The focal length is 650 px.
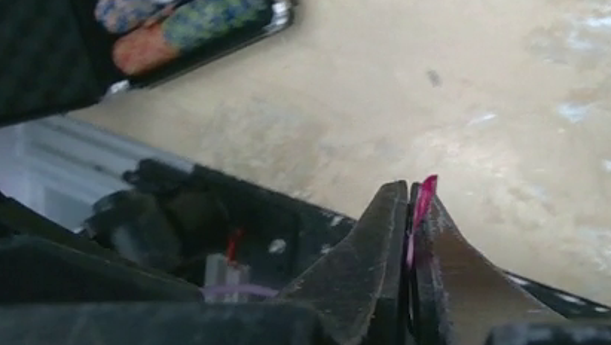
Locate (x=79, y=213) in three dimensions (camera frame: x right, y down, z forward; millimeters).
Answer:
(-252, 44, 792)

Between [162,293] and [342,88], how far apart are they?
33.9 cm

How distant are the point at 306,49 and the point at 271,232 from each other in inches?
7.03

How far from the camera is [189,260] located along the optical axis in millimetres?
602

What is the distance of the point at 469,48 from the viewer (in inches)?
18.94

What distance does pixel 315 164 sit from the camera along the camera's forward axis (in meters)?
0.592

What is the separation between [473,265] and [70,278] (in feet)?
0.583

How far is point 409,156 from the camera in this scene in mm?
534

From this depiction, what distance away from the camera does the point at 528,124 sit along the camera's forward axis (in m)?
0.469

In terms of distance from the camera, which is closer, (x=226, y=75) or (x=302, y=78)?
(x=302, y=78)

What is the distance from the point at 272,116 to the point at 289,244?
4.74 inches

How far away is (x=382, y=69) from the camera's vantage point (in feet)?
1.735

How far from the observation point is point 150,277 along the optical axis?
9.75 inches

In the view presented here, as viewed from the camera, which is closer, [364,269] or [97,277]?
[364,269]

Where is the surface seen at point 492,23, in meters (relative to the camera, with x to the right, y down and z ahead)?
(0.141, -0.112, 0.465)

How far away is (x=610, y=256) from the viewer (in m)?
0.458

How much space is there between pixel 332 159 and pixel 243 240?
0.441ft

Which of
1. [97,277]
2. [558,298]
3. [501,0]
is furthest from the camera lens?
[558,298]

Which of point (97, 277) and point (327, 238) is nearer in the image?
point (97, 277)

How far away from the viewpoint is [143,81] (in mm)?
640

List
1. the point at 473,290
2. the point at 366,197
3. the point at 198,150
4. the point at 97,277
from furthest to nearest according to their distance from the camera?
the point at 198,150, the point at 366,197, the point at 97,277, the point at 473,290

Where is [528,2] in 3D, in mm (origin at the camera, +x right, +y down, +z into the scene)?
(162, -124, 446)

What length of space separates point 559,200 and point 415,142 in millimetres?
126
